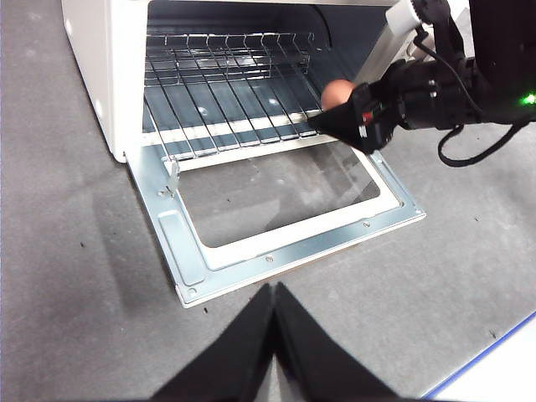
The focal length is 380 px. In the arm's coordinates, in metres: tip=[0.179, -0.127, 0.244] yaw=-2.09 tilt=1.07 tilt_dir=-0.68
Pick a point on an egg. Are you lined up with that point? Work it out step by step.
Egg: at (337, 91)
Spot straight below the gripper: below the image
Error right in the image ~ 0.108 m
Error up in the image ~ 0.311 m
Image right, in the arm's axes = (cos(yaw), sin(yaw)) = (cos(-2.09), sin(-2.09)) = (-0.496, -0.868)
Image up, in the arm's axes = (-sin(yaw), cos(yaw)) = (0.868, -0.496)
Move = error right * image right + error up * image up = 0.108 * (-0.496, -0.868) + 0.311 * (0.868, -0.496) = (0.216, -0.248) m
Target = tip + move = (0.179, -0.127) + (0.216, -0.248) = (0.395, -0.375) m
Distance to move = sqrt(0.216**2 + (-0.248)**2) = 0.329 m
Lined up (within 0.02 m)? 0.329 >= 0.02, so no
